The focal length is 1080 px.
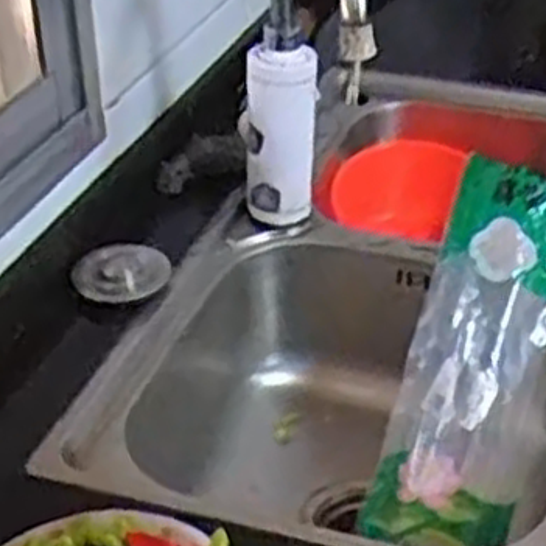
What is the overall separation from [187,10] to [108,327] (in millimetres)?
401

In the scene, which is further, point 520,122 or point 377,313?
point 520,122

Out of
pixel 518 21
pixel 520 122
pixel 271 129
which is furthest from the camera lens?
pixel 518 21

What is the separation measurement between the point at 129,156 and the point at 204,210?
101 mm

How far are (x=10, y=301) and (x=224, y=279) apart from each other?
0.723ft

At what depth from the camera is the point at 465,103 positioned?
1.27m

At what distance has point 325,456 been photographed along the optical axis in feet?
3.45

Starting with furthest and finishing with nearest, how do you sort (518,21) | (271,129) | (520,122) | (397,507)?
(518,21) > (520,122) > (271,129) > (397,507)

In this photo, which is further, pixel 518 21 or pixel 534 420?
pixel 518 21

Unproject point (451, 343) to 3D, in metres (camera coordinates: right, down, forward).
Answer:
(0.159, 0.062, 0.958)

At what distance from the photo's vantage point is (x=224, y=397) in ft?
3.60

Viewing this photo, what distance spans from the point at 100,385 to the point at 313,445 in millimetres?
277

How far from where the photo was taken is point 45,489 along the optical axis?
2.706 ft

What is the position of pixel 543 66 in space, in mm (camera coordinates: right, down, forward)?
(407, -310, 1588)

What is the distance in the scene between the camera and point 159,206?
1071 millimetres

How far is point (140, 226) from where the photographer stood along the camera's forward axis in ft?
3.42

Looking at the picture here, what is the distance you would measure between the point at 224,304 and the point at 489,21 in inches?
33.11

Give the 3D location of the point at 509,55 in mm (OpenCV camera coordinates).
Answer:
(361, -332, 1616)

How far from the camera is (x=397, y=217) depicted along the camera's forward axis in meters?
1.28

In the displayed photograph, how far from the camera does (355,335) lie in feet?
3.50

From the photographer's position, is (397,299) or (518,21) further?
(518,21)

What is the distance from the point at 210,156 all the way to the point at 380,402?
1.005ft

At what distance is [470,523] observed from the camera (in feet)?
2.94
